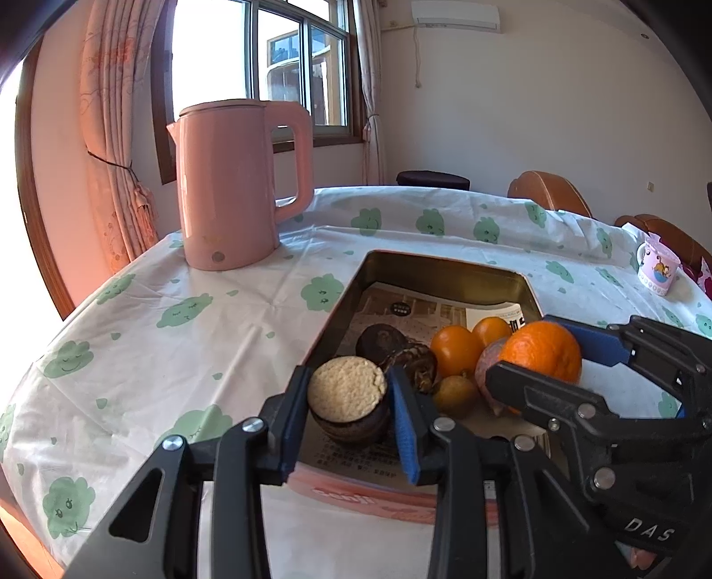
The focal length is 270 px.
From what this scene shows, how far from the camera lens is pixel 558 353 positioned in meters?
0.09

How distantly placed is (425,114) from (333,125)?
2.887 feet

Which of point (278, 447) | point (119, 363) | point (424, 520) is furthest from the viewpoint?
point (119, 363)

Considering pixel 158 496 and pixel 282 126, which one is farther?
pixel 282 126

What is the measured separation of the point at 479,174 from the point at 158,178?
2.42 meters

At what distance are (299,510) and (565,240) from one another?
1.699ft

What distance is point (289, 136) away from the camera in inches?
53.98

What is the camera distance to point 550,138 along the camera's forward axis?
1.55m

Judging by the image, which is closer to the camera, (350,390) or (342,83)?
(350,390)

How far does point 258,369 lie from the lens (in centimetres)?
19.0

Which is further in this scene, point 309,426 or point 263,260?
point 263,260

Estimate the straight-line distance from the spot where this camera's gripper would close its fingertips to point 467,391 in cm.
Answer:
7.3

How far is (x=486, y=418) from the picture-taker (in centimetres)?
14.8

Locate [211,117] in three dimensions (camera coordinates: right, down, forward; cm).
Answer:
(-15.5, -21.1, 22.5)

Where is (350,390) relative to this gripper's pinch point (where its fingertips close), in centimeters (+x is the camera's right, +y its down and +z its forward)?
(0.1, 0.0, -2.5)

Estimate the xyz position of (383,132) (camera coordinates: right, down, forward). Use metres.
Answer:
(0.328, -1.597, 2.146)

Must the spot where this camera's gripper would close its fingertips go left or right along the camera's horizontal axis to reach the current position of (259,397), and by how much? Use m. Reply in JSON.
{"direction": "left", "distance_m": 0.060}

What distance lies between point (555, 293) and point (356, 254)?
26.1 centimetres

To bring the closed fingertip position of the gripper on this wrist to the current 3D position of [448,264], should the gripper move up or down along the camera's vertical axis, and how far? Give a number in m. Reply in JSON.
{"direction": "up", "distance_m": 0.071}

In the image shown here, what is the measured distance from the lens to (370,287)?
0.26 meters

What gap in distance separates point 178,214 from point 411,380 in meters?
1.10

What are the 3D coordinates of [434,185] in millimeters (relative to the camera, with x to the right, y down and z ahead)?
(646, -891, 1823)

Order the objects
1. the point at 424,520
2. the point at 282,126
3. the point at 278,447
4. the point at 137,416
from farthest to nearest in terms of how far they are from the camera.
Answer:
the point at 282,126 > the point at 137,416 > the point at 424,520 > the point at 278,447

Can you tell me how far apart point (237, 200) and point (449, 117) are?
244.3 cm

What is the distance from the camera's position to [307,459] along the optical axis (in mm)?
132

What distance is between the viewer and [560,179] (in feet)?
3.56

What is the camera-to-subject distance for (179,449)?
0.06m
